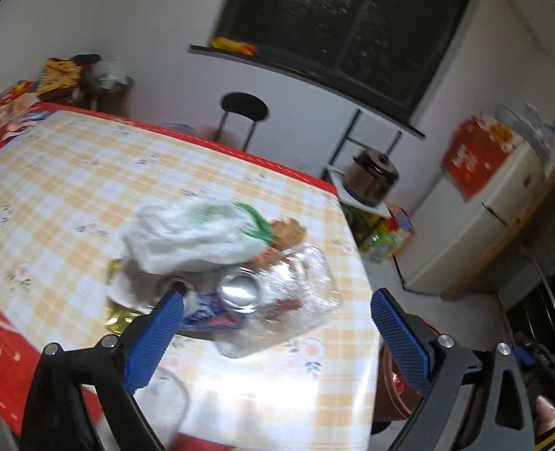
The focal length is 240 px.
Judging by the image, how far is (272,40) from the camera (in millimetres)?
1073

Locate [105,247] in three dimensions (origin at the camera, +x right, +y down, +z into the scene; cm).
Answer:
(-27.3, 3.4, 30.7)

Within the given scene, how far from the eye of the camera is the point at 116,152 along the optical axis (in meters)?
0.469

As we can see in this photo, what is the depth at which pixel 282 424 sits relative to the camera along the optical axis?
0.726 ft

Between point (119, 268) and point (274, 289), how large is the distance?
0.211 m

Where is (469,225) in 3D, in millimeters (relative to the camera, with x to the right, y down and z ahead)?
(1160, 0, 1100)

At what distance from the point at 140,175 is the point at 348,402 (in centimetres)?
55.7

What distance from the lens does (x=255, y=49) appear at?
1.035m

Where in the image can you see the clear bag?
(297, 287)

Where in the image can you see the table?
(64, 179)

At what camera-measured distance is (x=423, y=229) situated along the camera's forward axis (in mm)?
1506

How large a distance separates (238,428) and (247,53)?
1.428 meters

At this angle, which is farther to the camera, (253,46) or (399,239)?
(399,239)

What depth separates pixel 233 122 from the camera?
1329 millimetres

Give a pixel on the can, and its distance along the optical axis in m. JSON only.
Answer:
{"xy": [238, 287], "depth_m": 0.263}

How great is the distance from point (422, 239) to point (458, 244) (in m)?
0.315

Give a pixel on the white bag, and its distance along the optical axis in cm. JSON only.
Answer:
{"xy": [185, 234], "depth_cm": 20.3}

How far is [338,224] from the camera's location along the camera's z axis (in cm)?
53.1

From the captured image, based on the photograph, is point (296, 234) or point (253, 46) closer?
point (296, 234)

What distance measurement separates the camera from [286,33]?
3.419 feet

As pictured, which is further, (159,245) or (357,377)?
(357,377)
